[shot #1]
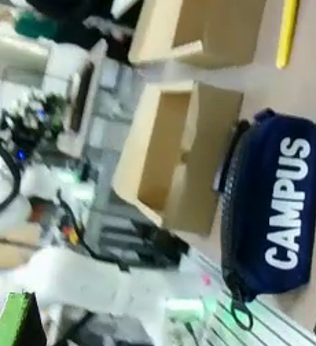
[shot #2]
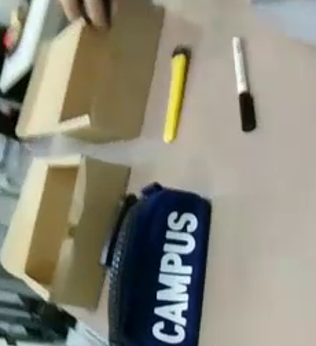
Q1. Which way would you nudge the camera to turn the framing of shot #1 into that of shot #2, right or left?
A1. Right

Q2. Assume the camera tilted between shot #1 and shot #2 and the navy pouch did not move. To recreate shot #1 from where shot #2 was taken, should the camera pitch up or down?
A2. Down

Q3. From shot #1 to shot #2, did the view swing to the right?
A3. Yes

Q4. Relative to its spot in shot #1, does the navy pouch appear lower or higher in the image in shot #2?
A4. Lower

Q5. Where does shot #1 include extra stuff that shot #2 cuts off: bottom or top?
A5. Bottom

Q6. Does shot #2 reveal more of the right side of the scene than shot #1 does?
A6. Yes

